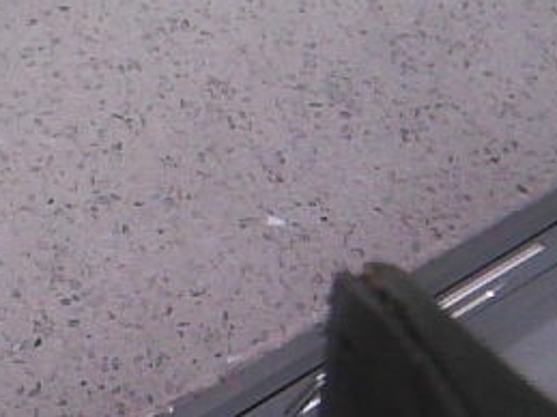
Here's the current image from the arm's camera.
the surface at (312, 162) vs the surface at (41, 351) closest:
The surface at (41, 351)
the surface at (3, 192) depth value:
29.3 cm
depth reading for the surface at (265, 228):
30.7 cm
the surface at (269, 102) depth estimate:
32.6 cm
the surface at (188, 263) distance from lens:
29.6 cm
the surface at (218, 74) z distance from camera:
32.6 cm
